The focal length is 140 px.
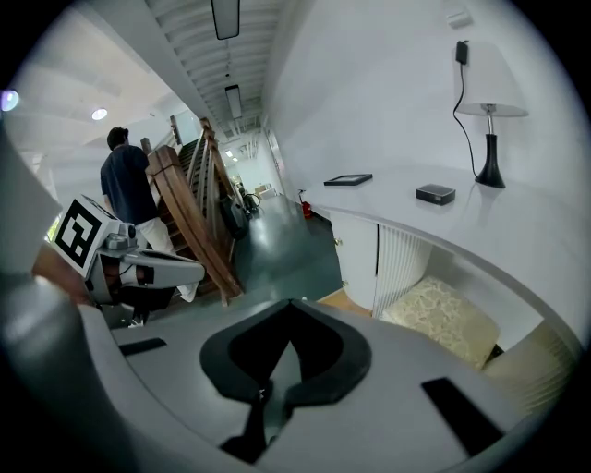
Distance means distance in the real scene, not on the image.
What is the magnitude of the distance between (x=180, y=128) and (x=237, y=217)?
454.2cm

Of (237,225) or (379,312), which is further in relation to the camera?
(237,225)

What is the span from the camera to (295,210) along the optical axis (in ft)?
9.386

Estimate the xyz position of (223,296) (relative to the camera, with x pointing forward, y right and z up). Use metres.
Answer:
(1.146, -0.647, -0.586)

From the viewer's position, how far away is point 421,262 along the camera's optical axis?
36.3 centimetres

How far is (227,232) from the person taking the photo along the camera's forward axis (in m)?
2.067

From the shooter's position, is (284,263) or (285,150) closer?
(284,263)

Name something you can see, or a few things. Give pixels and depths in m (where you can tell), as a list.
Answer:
- wooden staircase [190,222]: 0.860 m
- cabinet [356,254]: 0.436 m
- person [128,190]

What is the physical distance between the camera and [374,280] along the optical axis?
1.418 feet

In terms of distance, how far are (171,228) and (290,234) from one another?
1.750 meters

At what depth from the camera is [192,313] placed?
1.081m

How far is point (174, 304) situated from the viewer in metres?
1.269

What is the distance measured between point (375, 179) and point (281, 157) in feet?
9.646

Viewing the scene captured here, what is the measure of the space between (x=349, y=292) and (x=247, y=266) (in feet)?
4.325

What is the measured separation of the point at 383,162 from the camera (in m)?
0.691

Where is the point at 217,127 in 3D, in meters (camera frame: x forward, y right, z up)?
(3.029, -2.082, 2.900)

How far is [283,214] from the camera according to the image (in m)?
2.864

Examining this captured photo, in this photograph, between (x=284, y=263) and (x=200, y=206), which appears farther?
(x=284, y=263)
